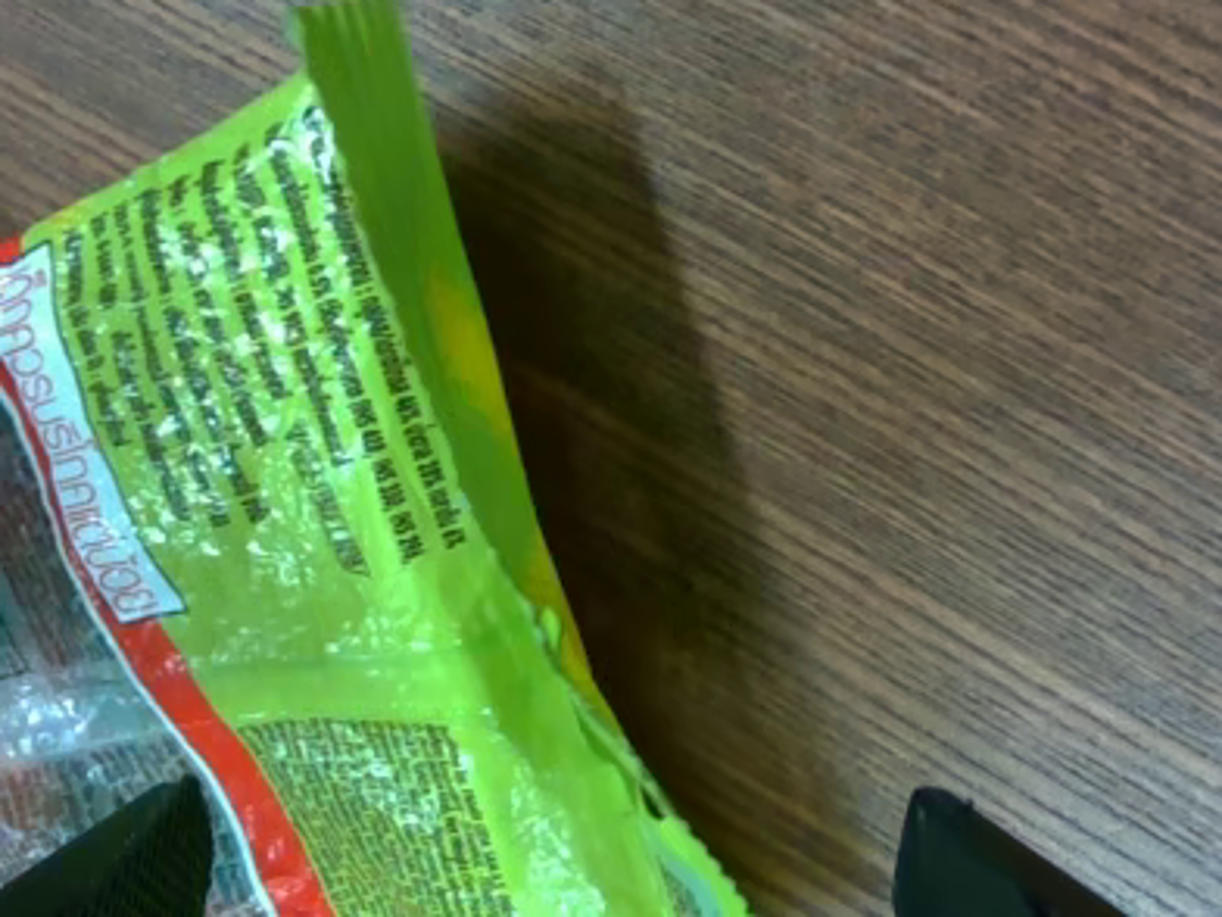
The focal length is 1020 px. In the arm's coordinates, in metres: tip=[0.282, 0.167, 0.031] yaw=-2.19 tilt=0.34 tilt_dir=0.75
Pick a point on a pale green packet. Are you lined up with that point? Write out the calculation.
Pale green packet: pixel (141, 509)
Spot straight below the gripper: (663, 617)
Gap right in the image ~ -0.061 m
Gap up in the image ~ 0.015 m
Image right, in the arm's axes = (cos(yaw), sin(yaw)) = (cos(-2.19), sin(-2.19)) = (-0.580, -0.814)
Image up, in the arm's axes = (-sin(yaw), cos(yaw)) = (0.814, -0.580)
Move = gap right * image right + gap up * image up = -0.061 * (-0.580, -0.814) + 0.015 * (0.814, -0.580) = (0.048, 0.041) m
Goal = tip + move = (0.282, 0.167) + (0.048, 0.041) = (0.330, 0.208) m
Distance to move = sqrt(0.048**2 + 0.041**2) = 0.063 m
Lined up (within 0.02 m)? 0.063 >= 0.02, so no
